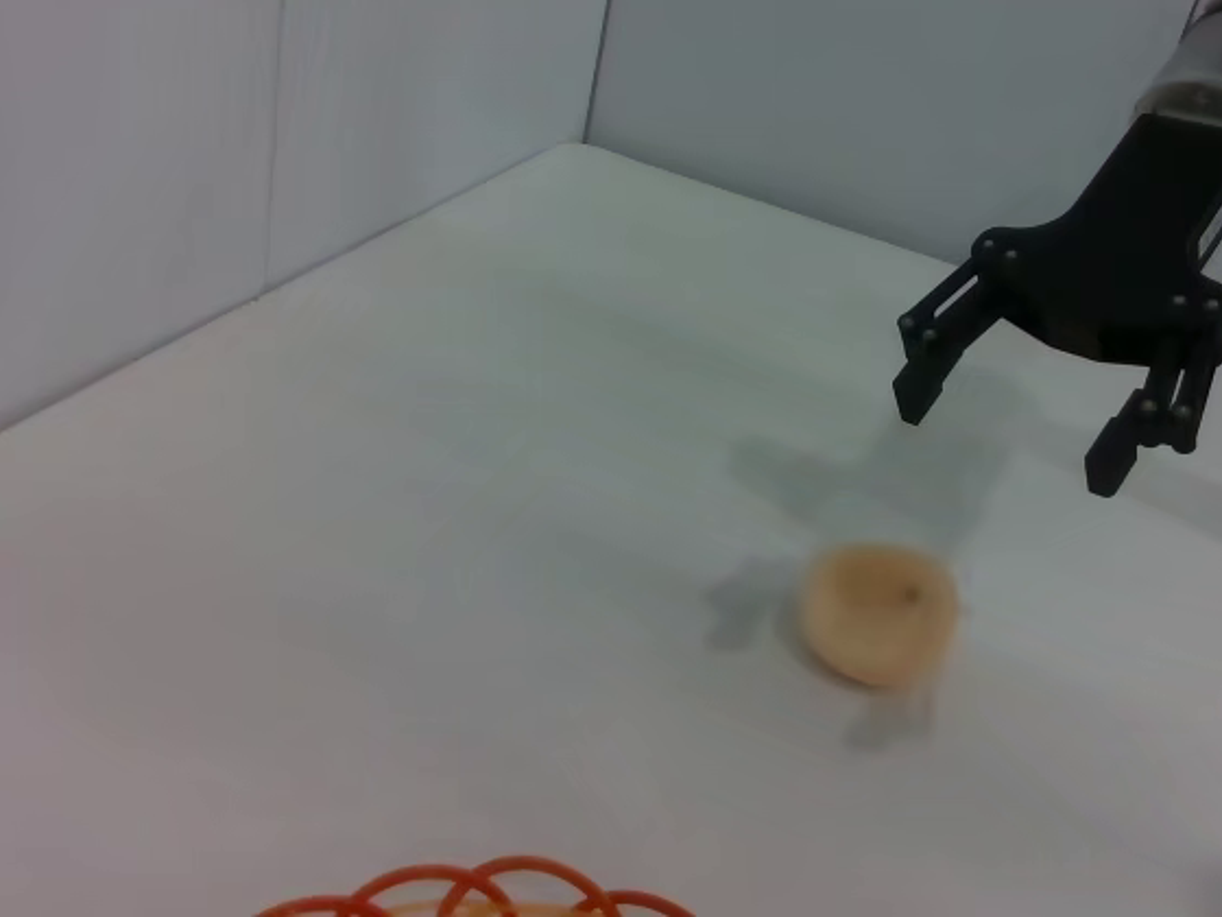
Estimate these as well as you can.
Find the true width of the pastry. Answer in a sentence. Side to side, the width of the pastry is about 6.5 cm.
